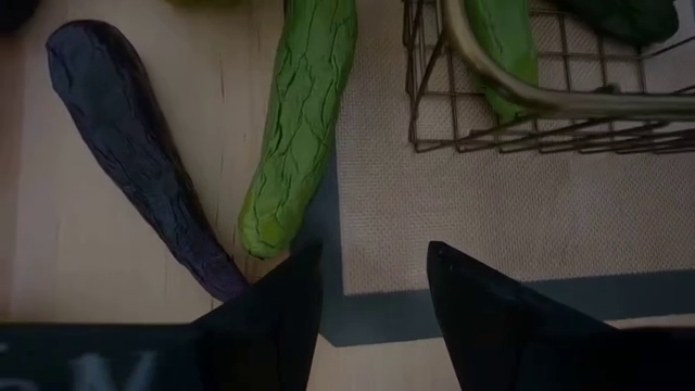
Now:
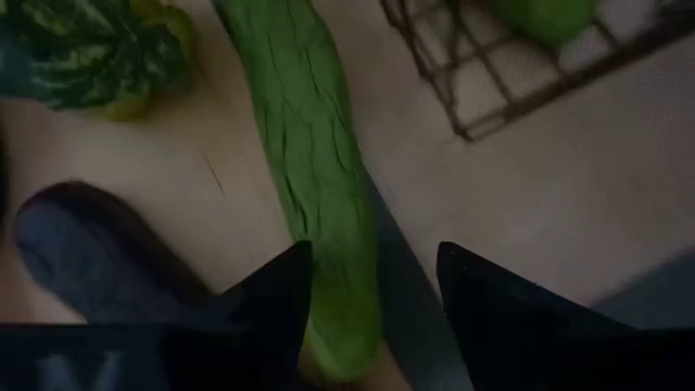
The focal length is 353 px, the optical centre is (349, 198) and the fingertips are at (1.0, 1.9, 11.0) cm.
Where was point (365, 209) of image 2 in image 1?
[323, 154]
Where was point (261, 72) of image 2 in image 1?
[297, 25]
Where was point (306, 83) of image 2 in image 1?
[325, 50]
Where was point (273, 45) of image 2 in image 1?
[315, 13]
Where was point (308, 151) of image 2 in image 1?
[304, 97]
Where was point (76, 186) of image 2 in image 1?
[115, 32]
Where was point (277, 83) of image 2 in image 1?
[305, 39]
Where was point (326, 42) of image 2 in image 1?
[352, 33]
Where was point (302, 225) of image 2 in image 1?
[275, 142]
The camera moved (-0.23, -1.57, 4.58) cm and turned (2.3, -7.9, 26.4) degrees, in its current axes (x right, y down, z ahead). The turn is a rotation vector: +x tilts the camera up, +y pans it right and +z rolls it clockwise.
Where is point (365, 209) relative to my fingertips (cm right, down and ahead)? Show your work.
Match in image 1: (323, 154)
Lens distortion: small
Corrected for the turn = (323, 154) rotated by (-2.3, 7.9, -26.4) degrees = (357, 173)
Shift in y = 173 - 209 = -36 px
Pixels from centre = 173 - 198 = -25 px
Depth = (focal length · move down - pixels from centre · move ahead) / shift = (353 · (-1.57) - (-25) · 4.58) / (-36) = (-554.21 - (-114.5)) / (-36) = -439.71 / (-36) = 12.2 cm
Right of the camera = (x - centre x) · depth / focal length = (365 - 349) · 12.2 / 353 = 0.6 cm
Down from the camera = (y - centre y) · depth / focal length = (209 - 198) · 12.2 / 353 = 0.4 cm
Offset = (right, down, depth) - fingertips = (0.6, 0.4, 12.2) - (1.0, 1.9, 11.0) = (-0.4, -1.5, 1.2) cm
Would the fingertips close on that exact spot? no
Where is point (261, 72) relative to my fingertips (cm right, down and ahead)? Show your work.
Match in image 1: (297, 25)
Lens distortion: small
Corrected for the turn = (297, 25) rotated by (-2.3, 7.9, -26.4) degrees = (280, 74)
Shift in x = 280 - 261 = 19 px
Pixels from centre = 280 - 349 = -69 px
Depth = (focal length · move right - pixels from centre · move ahead) / shift = (353 · (-0.23) - (-69) · 4.58) / 19 = (-81.19 - (-316.02)) / 19 = 234.83 / 19 = 12.4 cm
Right of the camera = (x - centre x) · depth / focal length = (261 - 349) · 12.4 / 353 = -3.1 cm
Down from the camera = (y - centre y) · depth / focal length = (72 - 198) · 12.4 / 353 = -4.4 cm
Offset = (right, down, depth) - fingertips = (-3.1, -4.4, 12.4) - (1.0, 1.9, 11.0) = (-4.1, -6.3, 1.4) cm
Would the fingertips close on that exact spot? no
